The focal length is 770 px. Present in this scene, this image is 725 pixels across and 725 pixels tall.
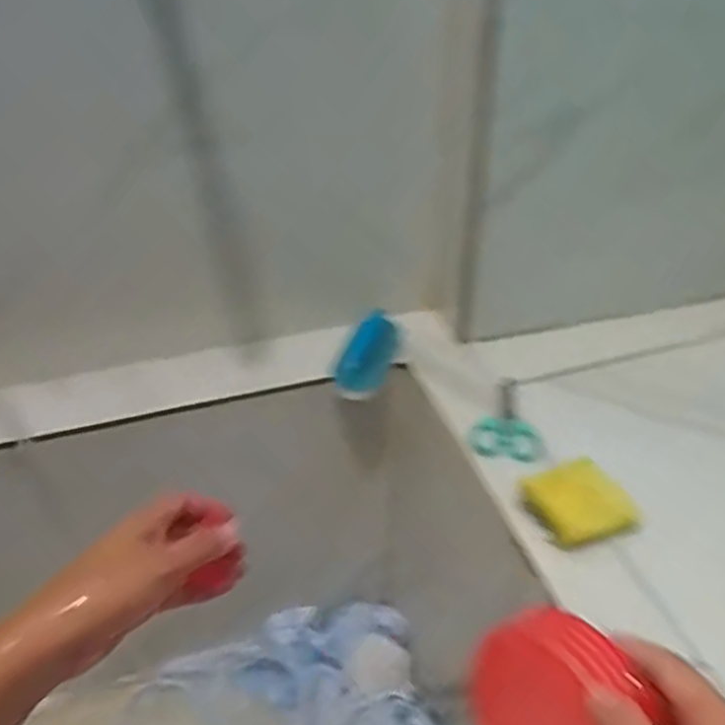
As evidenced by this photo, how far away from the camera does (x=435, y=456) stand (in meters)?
0.855

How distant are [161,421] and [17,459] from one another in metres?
0.141

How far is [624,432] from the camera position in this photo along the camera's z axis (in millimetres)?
776

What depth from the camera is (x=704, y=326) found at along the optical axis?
0.896m

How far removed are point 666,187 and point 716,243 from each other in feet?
0.363

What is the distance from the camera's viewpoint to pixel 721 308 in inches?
36.29

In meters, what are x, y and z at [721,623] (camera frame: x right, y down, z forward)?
(0.271, 0.197, 0.581)

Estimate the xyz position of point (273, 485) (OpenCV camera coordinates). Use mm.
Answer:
(-100, 138, 868)

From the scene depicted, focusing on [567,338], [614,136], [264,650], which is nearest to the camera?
[614,136]

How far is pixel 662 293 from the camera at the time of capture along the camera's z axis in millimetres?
919

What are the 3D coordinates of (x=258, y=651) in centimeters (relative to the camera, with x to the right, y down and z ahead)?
(-12.9, 36.0, 96.5)

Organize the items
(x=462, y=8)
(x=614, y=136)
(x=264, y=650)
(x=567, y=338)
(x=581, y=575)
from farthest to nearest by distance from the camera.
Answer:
(x=264, y=650), (x=567, y=338), (x=614, y=136), (x=462, y=8), (x=581, y=575)

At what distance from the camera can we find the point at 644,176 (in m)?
0.831

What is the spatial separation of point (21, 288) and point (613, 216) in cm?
62.2

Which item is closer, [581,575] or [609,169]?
[581,575]

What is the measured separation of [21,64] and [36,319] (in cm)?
25.8

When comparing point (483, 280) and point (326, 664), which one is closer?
point (483, 280)

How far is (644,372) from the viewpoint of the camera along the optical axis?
33.26 inches

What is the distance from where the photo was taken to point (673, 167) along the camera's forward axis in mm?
835

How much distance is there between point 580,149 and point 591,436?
0.952ft

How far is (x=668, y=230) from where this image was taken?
87.9 cm

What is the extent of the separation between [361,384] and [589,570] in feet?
0.950

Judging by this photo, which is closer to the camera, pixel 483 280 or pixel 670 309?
pixel 483 280
